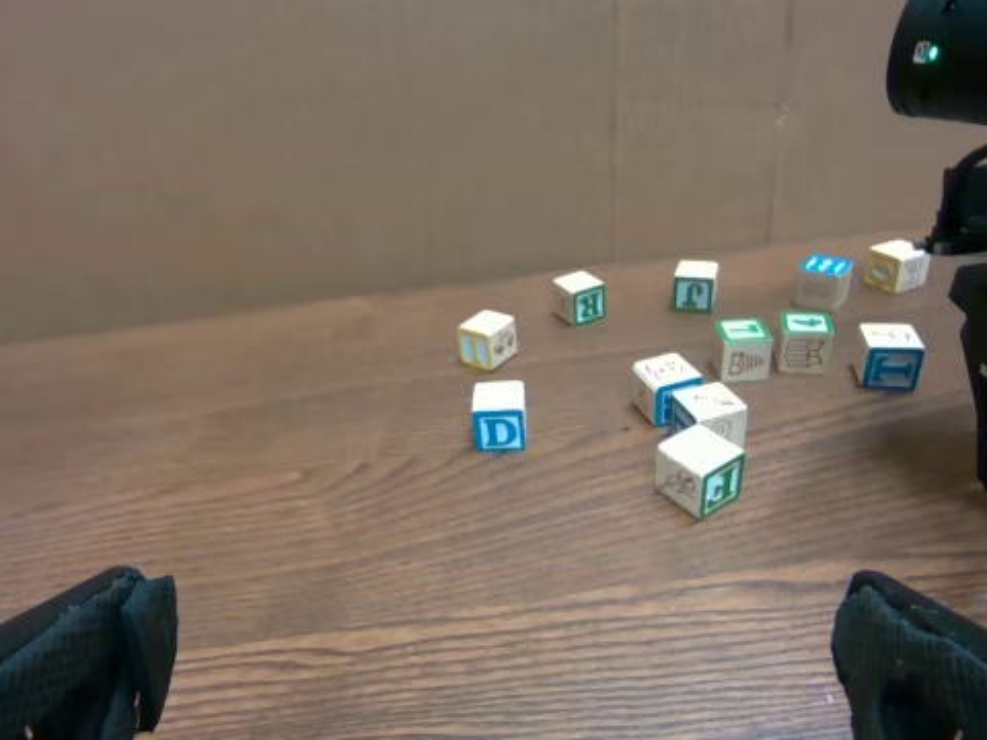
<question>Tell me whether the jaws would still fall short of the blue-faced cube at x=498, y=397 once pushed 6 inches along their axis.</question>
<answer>yep</answer>
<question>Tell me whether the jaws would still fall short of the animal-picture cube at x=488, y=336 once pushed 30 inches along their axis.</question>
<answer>nope</answer>
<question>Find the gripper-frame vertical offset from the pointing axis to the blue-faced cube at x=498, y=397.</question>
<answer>down 4.4 inches</answer>
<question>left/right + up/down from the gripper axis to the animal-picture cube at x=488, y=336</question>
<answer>right 0.2 inches, down 4.3 inches</answer>
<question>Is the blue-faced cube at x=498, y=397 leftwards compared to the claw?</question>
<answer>nope</answer>
